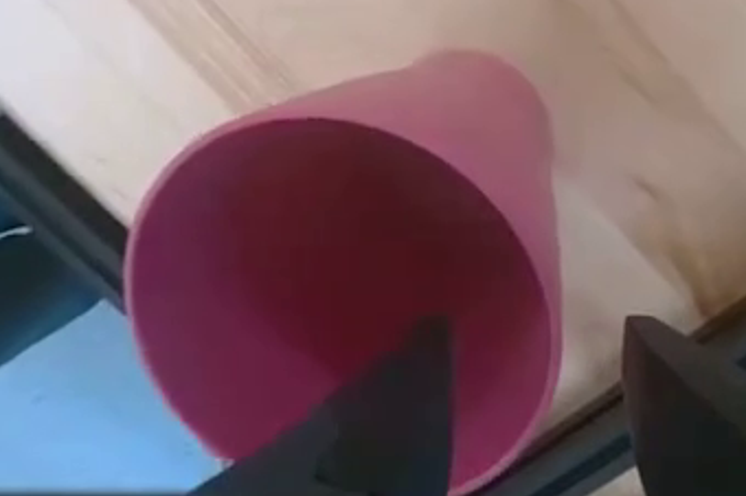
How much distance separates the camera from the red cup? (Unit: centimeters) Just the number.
15.3

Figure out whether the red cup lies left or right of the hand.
left

